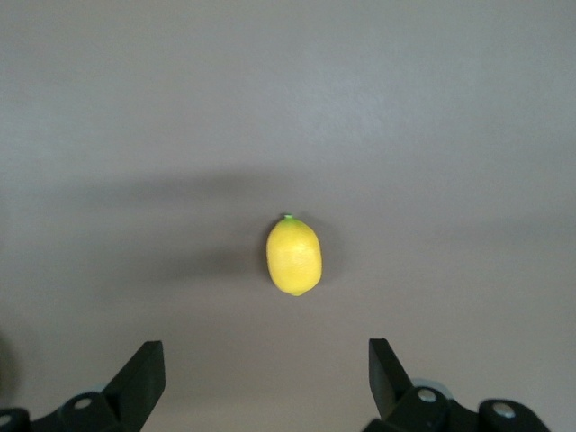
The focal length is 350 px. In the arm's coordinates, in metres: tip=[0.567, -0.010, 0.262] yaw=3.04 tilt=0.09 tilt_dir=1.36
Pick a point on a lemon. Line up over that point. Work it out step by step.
Lemon: pixel (292, 245)
Spot straight below the gripper: (280, 229)
Gap right in the image ≈ 0.014 m
Gap up in the image ≈ -0.014 m
Image right, in the arm's axes = (cos(yaw), sin(yaw)) = (cos(3.04), sin(3.04)) = (-0.995, 0.101)
Image up, in the arm's axes = (-sin(yaw), cos(yaw)) = (-0.101, -0.995)
Move = gap right × image right + gap up × image up = 0.014 × (-0.995, 0.101) + (-0.014) × (-0.101, -0.995) = (-0.013, 0.015) m
Goal = tip + move = (0.567, -0.010) + (-0.013, 0.015) = (0.554, 0.005) m
Length of the move = √((-0.013)² + 0.015²) = 0.01985 m
Already lined up (within 0.02 m)? 0.01985 < 0.02, so yes
